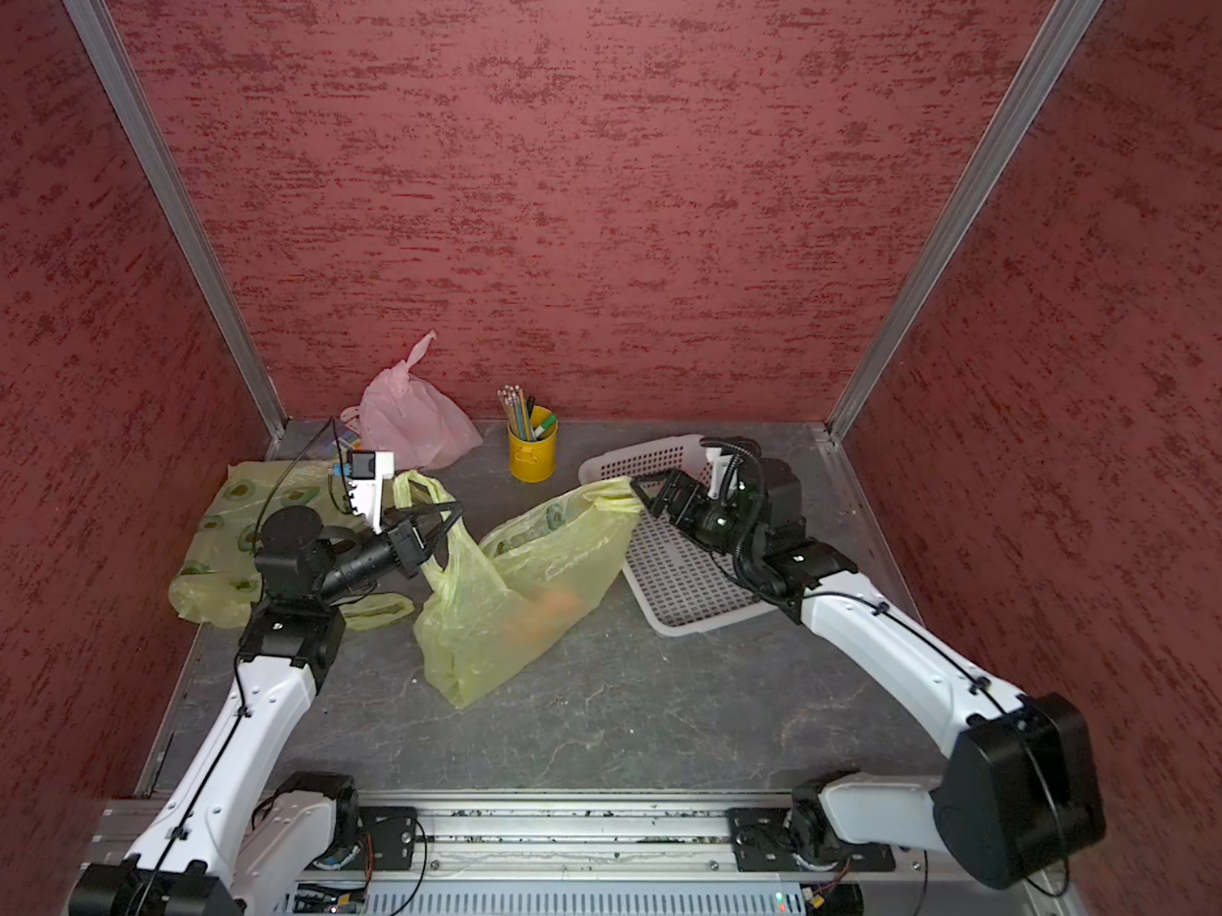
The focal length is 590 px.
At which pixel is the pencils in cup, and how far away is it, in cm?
(526, 417), 105.8 cm
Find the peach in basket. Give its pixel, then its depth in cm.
(526, 625), 77.1 cm
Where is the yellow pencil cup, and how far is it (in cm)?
(528, 460), 107.8 cm
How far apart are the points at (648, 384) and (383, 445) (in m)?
0.539
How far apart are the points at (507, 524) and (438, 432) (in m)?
0.343
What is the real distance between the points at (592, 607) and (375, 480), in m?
0.416
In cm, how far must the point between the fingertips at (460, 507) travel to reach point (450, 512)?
1.4
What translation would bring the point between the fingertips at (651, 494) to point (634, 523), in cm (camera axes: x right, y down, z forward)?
-2.0, 4.3, 2.5
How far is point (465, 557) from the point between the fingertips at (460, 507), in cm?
6.2
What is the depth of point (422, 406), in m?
1.073
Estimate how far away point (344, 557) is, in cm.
62.3
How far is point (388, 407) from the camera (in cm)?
108.7
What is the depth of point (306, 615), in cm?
60.3
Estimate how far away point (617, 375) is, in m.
1.164
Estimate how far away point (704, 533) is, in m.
0.727
